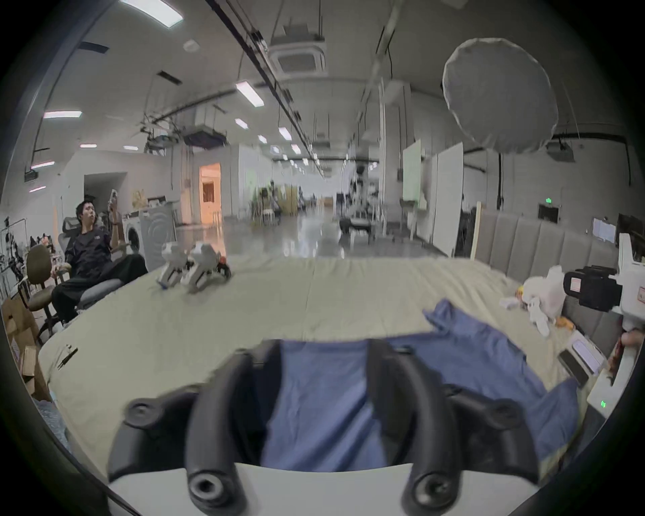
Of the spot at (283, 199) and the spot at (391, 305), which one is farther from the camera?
the spot at (283, 199)
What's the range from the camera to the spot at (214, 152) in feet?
18.5 ft
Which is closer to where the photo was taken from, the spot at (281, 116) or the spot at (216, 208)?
the spot at (281, 116)
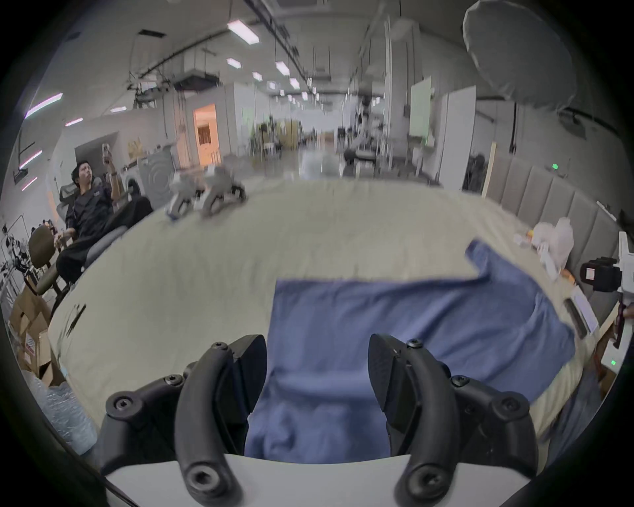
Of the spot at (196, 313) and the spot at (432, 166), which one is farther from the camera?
the spot at (432, 166)
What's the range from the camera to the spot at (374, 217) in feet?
1.9 ft
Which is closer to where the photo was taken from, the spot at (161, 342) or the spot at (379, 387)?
the spot at (379, 387)
